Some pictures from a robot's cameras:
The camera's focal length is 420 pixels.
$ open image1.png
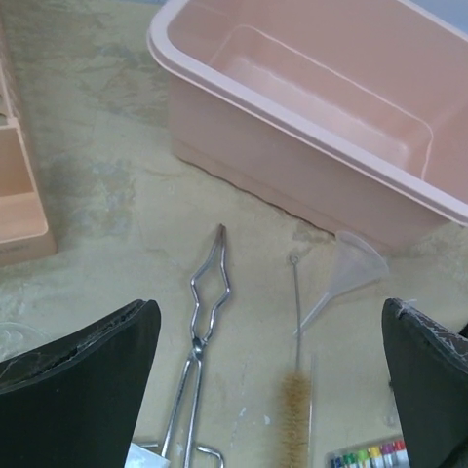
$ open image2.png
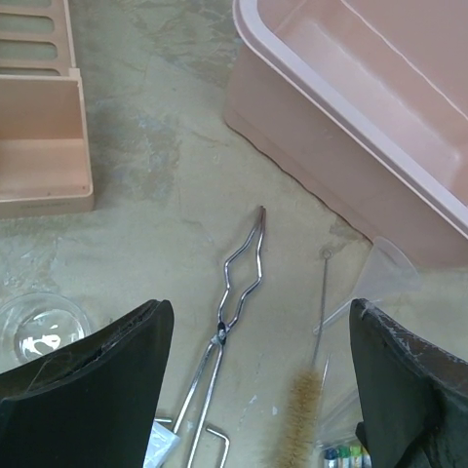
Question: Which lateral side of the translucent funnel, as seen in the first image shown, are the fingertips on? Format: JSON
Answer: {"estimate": "left"}

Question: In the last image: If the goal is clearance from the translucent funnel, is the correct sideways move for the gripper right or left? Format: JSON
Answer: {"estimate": "left"}

